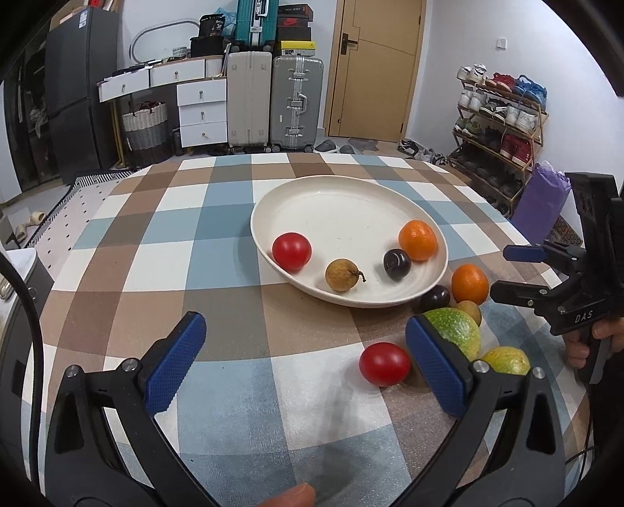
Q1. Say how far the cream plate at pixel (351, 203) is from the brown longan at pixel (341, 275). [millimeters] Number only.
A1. 155

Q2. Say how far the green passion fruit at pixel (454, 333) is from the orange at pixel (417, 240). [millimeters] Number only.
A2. 122

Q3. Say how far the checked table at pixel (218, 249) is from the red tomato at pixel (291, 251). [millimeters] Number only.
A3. 88

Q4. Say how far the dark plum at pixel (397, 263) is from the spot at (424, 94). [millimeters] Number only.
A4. 2773

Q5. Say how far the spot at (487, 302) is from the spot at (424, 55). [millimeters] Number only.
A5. 2896

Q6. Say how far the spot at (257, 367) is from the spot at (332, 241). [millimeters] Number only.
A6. 158

